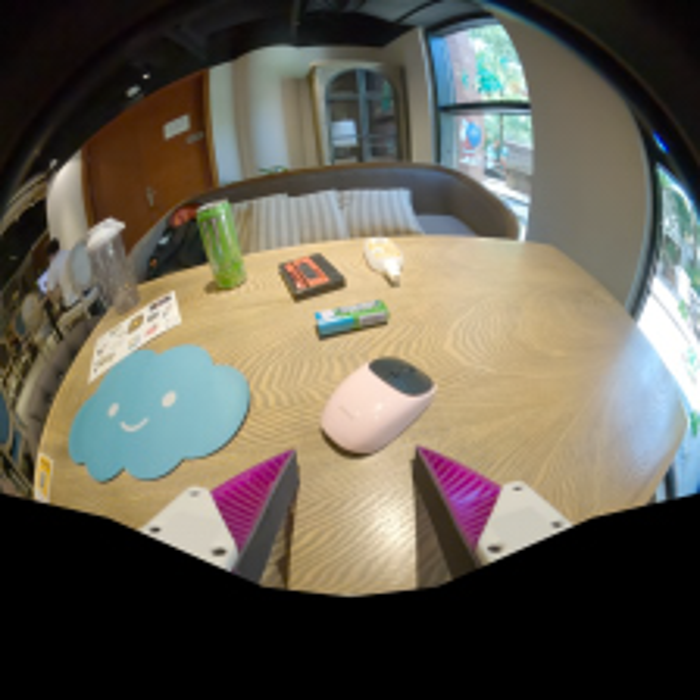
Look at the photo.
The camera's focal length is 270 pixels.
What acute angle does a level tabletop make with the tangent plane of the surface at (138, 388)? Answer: 1 deg
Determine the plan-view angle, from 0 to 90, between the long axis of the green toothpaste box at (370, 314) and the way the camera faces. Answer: 78 deg
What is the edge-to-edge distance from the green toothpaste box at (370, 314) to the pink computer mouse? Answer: 3.0 in
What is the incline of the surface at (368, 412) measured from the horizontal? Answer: 20 deg
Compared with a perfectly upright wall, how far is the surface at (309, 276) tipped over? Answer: 89 deg
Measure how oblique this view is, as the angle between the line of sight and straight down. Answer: 48 deg
